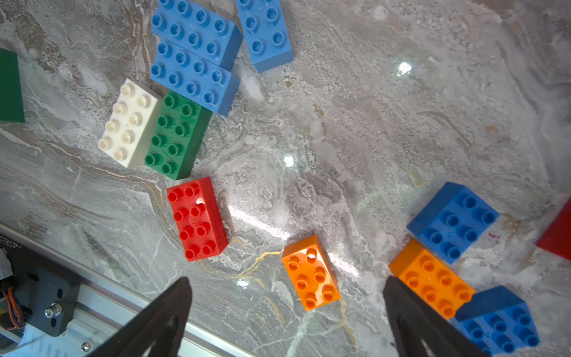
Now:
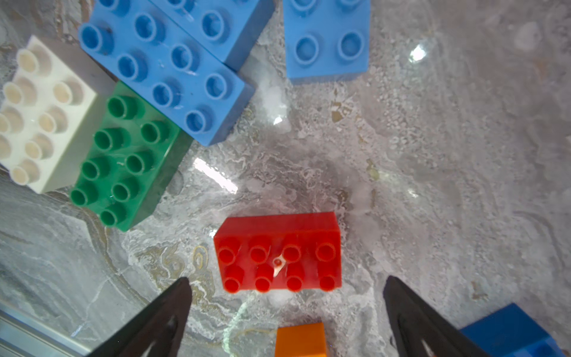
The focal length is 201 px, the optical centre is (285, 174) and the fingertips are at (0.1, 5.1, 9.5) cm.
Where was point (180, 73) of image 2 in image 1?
[199, 74]
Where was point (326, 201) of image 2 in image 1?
[295, 138]
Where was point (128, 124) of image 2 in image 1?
[174, 111]
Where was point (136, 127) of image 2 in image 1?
[179, 110]
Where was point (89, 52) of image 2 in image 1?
[153, 78]
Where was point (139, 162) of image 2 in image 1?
[181, 129]
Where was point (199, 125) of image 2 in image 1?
[211, 99]
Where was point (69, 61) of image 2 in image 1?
[143, 87]
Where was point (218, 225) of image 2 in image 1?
[231, 174]
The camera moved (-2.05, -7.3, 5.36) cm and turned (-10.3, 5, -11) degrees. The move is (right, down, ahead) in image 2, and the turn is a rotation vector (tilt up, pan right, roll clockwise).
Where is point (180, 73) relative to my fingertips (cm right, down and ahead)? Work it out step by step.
In image 1: (199, 74)
Lens distortion: small, but non-square pixels can throw off triangulation
Depth by eye: about 8.2 cm
Right of the camera: about -4.3 cm
Down from the camera: about -3.9 cm
From the fingertips = (right, down, depth) - fingertips = (-4.3, -3.9, 8.2) - (0.1, 5.1, 9.5) = (-4.4, -9.0, -1.3) cm
Would closing now pinch that exact spot? no
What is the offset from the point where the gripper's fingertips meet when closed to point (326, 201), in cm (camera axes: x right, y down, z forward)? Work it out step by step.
In image 1: (295, 138)
Lens distortion: small
With the camera's turn undone = (295, 138) rotated by (10.3, -5, 11) degrees = (288, 100)
Parallax in y = 100 - 201 = -101 px
Pixels from centre = 100 - 174 = -74 px
Depth = (focal length * move down - pixels from centre * move ahead) / parallax = (201 * (-7.3) - (-74) * 5.36) / (-101) = (-1467.3 - (-396.64)) / (-101) = -1070.66 / (-101) = 10.6 cm
Right of the camera = (x - centre x) * depth / focal length = (326 - 285) * 10.6 / 201 = 2.2 cm
Down from the camera = (y - centre y) * depth / focal length = (201 - 174) * 10.6 / 201 = 1.4 cm
From the fingertips = (right, down, depth) - fingertips = (2.2, 1.4, 10.6) - (0.1, 5.1, 9.5) = (2.1, -3.7, 1.1) cm
Would closing now pinch that exact spot? no
